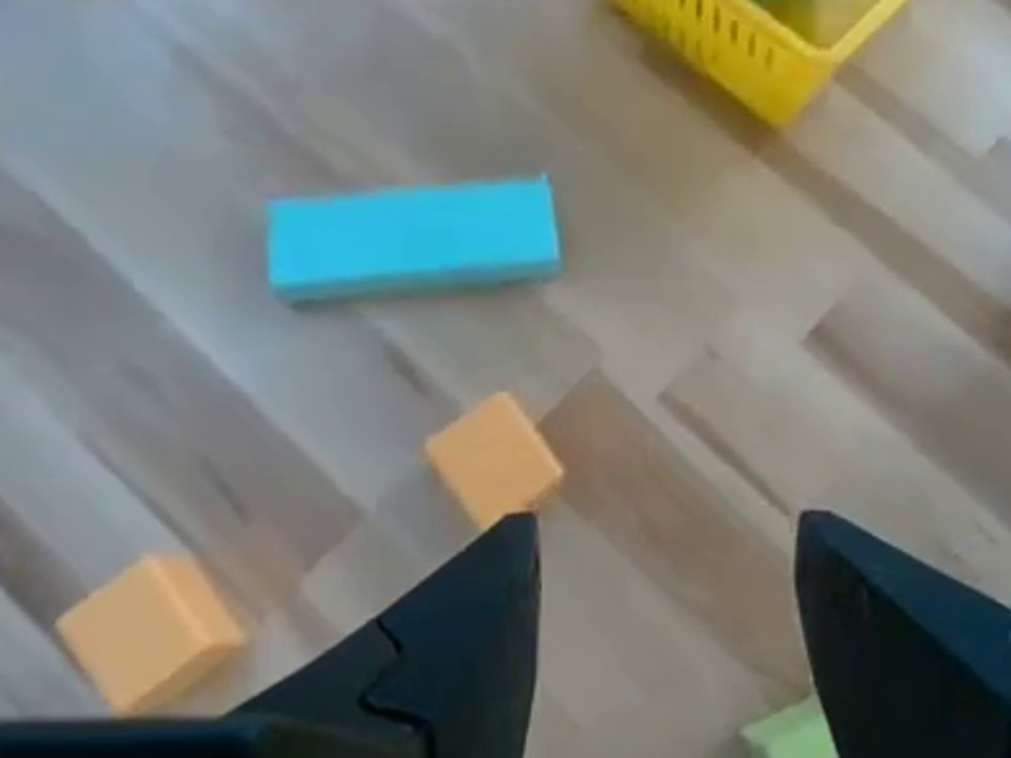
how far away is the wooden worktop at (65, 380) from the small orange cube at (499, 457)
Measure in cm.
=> 14.3
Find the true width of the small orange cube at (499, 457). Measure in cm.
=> 2.9
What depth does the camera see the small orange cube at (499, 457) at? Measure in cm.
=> 23.1
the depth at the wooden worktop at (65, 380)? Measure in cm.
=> 25.8
